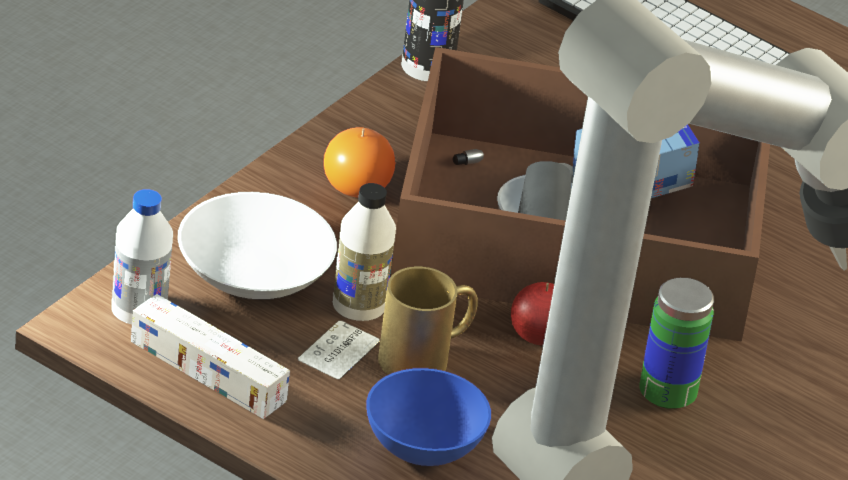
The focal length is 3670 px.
* **the mug at [421, 319] observed depth:** 3.94 m
* **true distance the bowl at [427, 415] to the card at [338, 349]:** 0.15 m
* **the bowl at [427, 415] observed depth:** 3.94 m
* **sensor-to-spot at pixel [345, 308] distance:** 4.06 m
* **the card at [338, 349] or the spot at pixel [106, 69] in front:** The card at [338, 349]
* **the spot at pixel [550, 363] depth value:** 3.59 m
